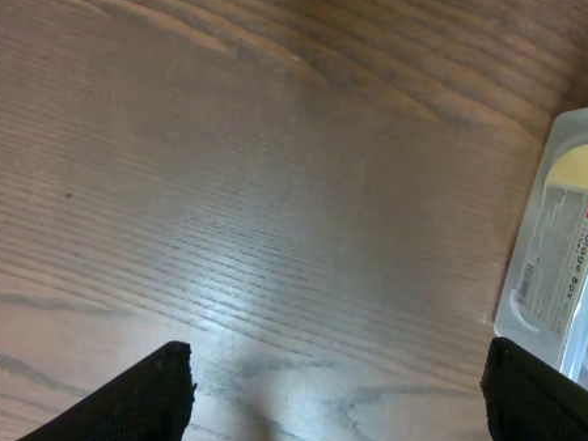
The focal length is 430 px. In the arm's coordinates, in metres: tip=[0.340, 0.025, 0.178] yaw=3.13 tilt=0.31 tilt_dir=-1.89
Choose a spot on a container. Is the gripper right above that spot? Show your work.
Container: pixel (575, 223)
Spot straight below the gripper: (300, 216)
Gap right in the image ≈ 0.146 m
Gap up in the image ≈ 0.008 m
Image right, in the arm's axes = (cos(yaw), sin(yaw)) = (cos(3.13), sin(3.13)) = (-1.000, 0.012)
Image up, in the arm's axes = (-sin(yaw), cos(yaw)) = (-0.012, -1.000)
Move = gap right * image right + gap up * image up = 0.146 * (-1.000, 0.012) + 0.008 * (-0.012, -1.000) = (-0.146, -0.006) m
New position = tip + move = (0.340, 0.025) + (-0.146, -0.006) = (0.194, 0.019) m
Length of the move = sqrt((-0.146)^2 + (-0.006)^2) = 0.146 m
Lined up (within 0.02 m)? 0.146 >= 0.02, so no
